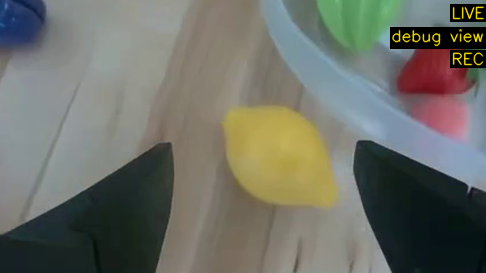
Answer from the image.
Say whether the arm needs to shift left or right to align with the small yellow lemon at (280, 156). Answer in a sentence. Relative to the gripper, the small yellow lemon at (280, 156) is on the right.
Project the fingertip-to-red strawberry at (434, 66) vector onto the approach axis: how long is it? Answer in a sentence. Only counting the approach direction, the red strawberry at (434, 66) is forward of the fingertip plane by 7.5cm.
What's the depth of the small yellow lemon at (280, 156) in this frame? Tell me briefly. The depth of the small yellow lemon at (280, 156) is 16.2cm.
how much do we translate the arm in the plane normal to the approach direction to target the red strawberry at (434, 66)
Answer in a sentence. Pointing the fingers straight at the red strawberry at (434, 66) calls for a shift of 8.8cm to the right and 0.5cm up.
